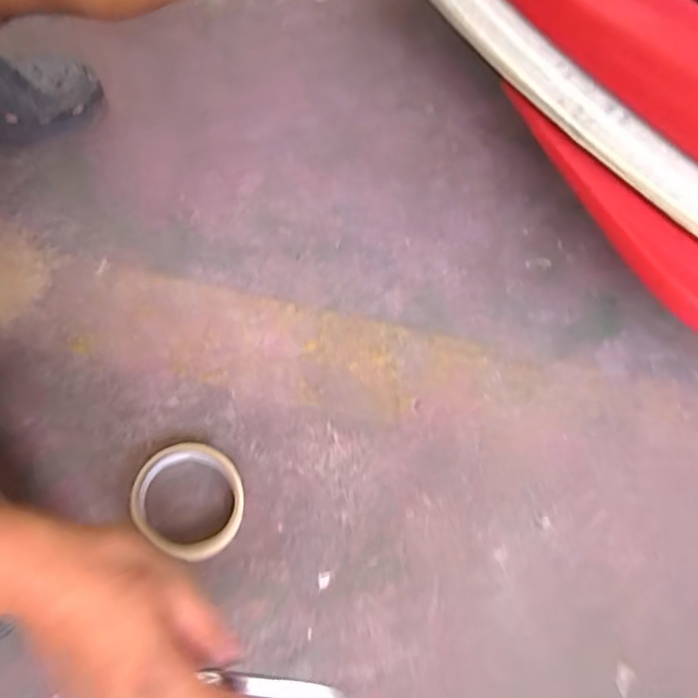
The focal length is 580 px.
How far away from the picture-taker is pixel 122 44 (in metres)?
0.771

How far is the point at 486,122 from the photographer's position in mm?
775

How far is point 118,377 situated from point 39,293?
13.5 centimetres

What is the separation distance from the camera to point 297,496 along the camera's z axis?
18.74 inches

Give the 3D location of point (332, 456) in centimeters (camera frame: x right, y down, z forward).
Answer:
(-1.9, 9.5, 50.0)

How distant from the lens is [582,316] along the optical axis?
2.058ft

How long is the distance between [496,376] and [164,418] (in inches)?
12.27

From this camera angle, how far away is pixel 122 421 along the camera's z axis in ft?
1.585

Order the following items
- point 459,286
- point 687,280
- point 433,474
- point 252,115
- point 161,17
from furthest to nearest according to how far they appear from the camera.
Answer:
point 161,17, point 252,115, point 459,286, point 433,474, point 687,280

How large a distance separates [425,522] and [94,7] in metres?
0.532

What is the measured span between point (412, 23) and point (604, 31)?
52.0 centimetres

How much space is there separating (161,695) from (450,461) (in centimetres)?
31.1

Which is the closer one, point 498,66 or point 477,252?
point 498,66

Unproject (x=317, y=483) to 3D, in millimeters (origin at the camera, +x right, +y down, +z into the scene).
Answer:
(-30, 116, 485)

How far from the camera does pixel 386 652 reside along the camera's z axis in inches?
16.89

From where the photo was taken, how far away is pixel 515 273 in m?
0.643

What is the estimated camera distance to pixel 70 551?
27.6 centimetres

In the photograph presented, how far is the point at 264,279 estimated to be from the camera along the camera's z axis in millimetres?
588

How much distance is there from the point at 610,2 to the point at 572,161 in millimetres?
106

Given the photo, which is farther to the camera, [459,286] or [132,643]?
[459,286]

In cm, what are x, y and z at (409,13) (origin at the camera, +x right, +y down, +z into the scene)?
(8.0, -50.0, 92.2)

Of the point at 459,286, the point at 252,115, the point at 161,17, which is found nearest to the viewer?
the point at 459,286

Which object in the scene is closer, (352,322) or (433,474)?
(433,474)
